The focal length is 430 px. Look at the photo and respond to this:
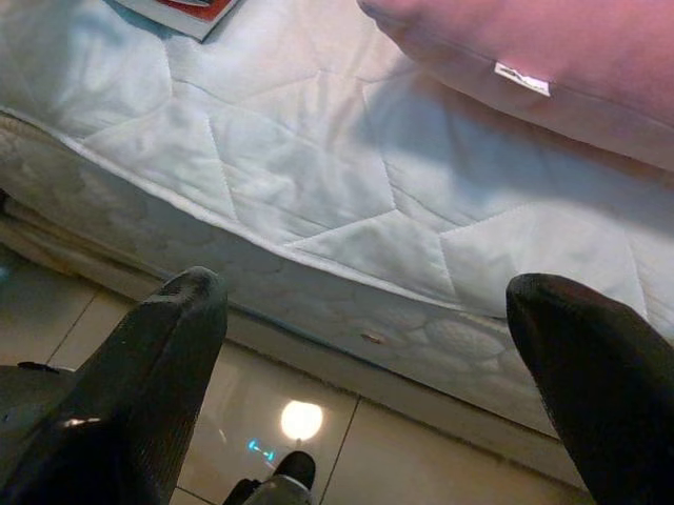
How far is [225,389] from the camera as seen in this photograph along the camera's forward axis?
75.1 cm

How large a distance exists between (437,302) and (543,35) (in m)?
0.198

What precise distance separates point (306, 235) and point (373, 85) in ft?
0.390

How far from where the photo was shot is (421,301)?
33.9cm

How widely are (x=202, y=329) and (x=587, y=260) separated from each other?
0.275 metres

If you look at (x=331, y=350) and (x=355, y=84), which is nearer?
(x=355, y=84)

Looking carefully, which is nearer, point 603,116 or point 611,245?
point 603,116

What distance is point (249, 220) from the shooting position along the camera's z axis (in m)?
0.322

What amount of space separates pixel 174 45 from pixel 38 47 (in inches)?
4.26

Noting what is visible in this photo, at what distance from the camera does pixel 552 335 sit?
8.4 cm

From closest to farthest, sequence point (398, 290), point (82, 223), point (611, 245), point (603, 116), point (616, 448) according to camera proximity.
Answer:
point (616, 448)
point (603, 116)
point (611, 245)
point (398, 290)
point (82, 223)

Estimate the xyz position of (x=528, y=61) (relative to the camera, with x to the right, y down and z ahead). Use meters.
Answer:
(0.090, -0.088, 0.200)

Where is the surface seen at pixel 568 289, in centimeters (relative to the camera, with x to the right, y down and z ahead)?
(4.6, 0.8, 8.5)

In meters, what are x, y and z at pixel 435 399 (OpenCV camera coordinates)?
(0.122, 0.184, 0.526)

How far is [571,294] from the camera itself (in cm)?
8.2

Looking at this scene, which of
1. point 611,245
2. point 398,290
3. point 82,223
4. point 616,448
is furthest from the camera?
point 82,223

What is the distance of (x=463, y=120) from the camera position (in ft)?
0.979

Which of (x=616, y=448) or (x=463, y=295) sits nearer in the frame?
(x=616, y=448)

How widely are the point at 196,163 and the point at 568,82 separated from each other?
0.241 metres

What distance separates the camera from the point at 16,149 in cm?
40.8

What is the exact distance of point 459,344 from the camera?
0.382 meters

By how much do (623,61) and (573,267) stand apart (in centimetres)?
13.4

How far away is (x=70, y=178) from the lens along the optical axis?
15.79 inches
